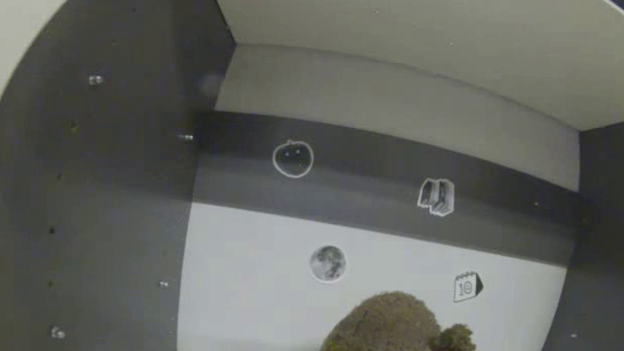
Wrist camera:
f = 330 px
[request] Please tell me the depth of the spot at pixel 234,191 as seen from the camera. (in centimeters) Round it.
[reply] 36 centimeters
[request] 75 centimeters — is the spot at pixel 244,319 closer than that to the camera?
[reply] yes
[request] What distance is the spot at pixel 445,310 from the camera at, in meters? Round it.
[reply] 0.35 meters
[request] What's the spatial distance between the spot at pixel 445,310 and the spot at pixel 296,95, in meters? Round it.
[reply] 0.35 meters
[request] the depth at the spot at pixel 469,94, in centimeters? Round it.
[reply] 40 centimeters
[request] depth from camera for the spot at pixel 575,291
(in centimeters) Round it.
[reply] 33 centimeters
